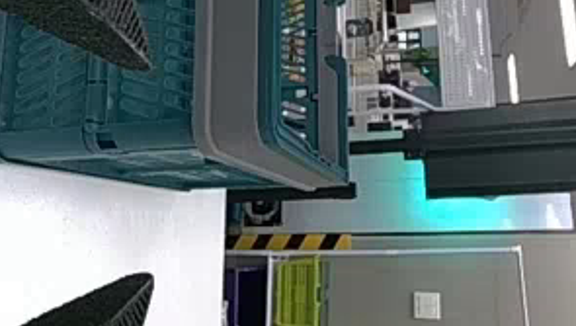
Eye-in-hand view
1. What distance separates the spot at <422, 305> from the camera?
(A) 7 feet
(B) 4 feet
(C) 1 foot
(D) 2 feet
A
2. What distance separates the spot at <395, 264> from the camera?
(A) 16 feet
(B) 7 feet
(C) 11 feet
B
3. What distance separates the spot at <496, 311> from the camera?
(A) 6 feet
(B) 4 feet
A
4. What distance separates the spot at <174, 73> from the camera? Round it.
1 foot
